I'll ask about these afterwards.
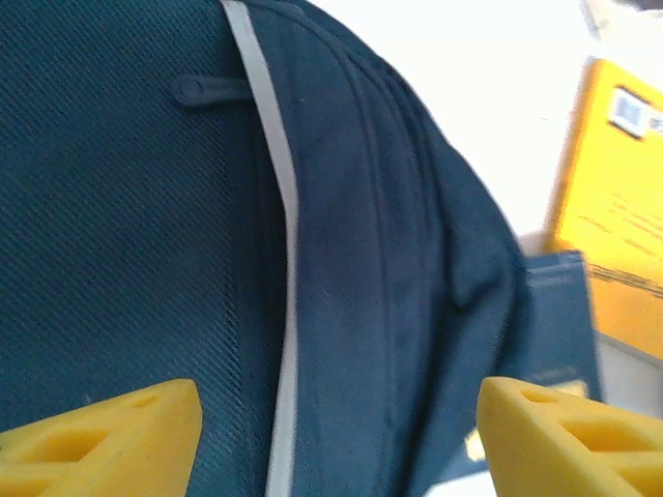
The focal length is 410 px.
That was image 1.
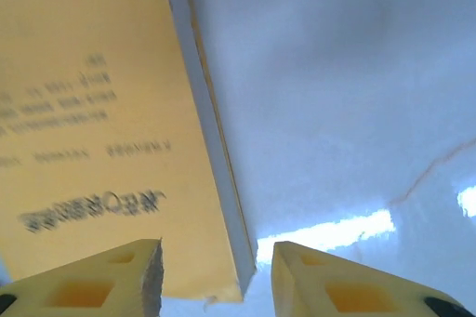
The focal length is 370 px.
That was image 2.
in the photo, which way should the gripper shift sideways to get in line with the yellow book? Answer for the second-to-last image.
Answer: Right
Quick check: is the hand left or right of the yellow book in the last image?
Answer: Right
